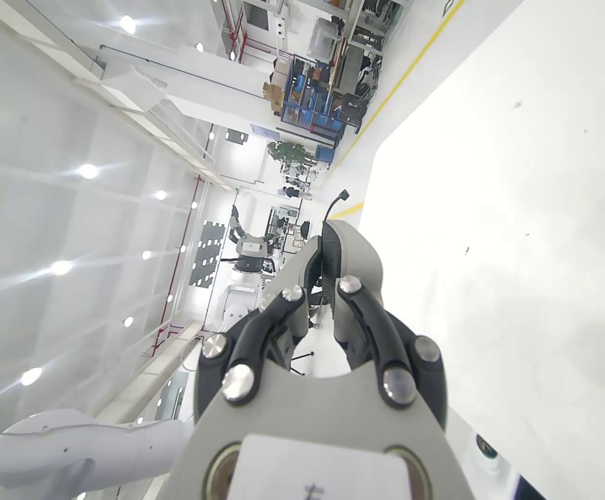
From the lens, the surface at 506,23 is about 0.3 metres away.
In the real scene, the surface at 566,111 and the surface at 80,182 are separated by 6.3 metres, point to point.
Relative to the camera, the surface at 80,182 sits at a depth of 4.0 metres.
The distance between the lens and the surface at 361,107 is 3.5 metres.
